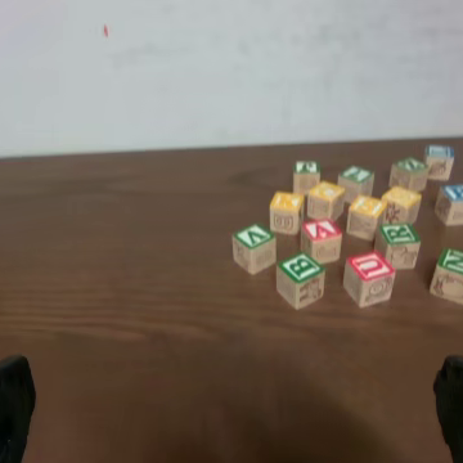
the wooden cube seen at [369, 270] physical width: 4.2cm
required jaw opening for the block seen at [300, 272]: 4.3cm
camera depth of the wooden cube seen at [369, 270]: 33.7cm
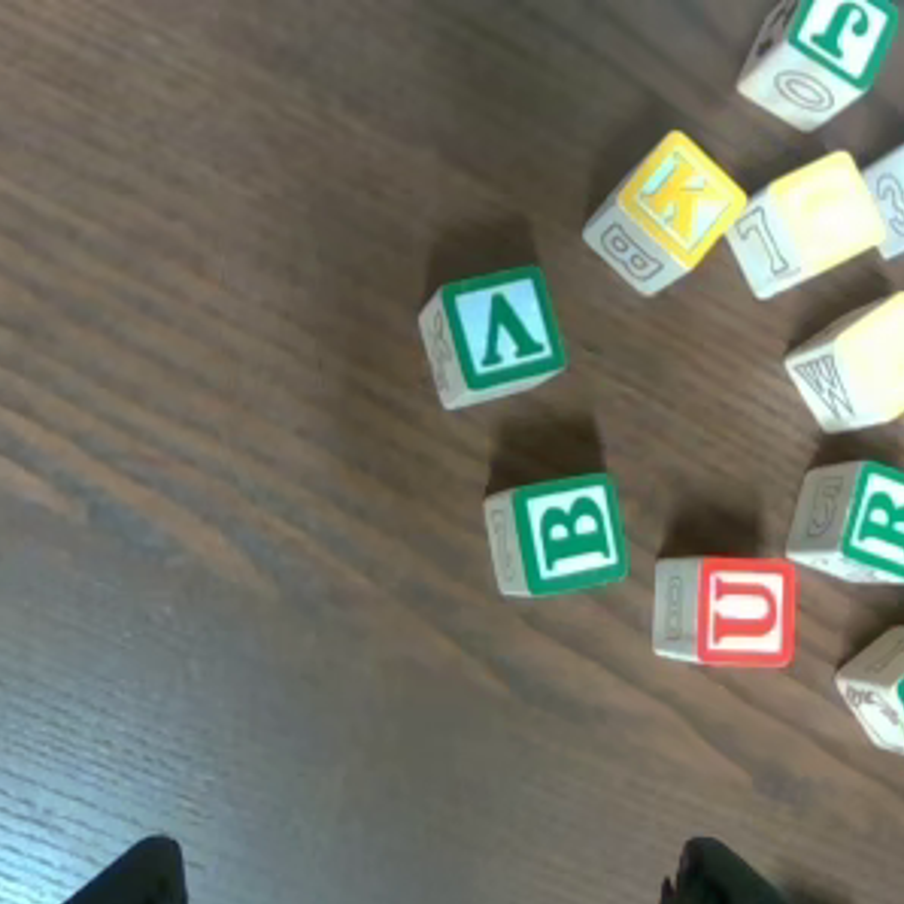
camera depth of the block seen at [671, 210]: 27.9cm
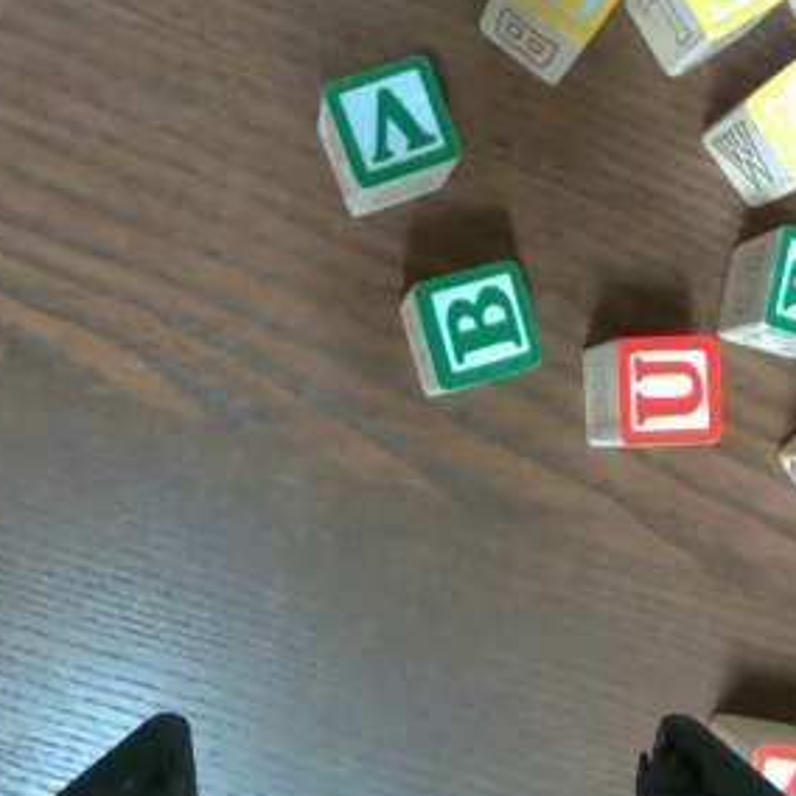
camera depth of the wooden cube seen at [651, 376]: 25.3cm
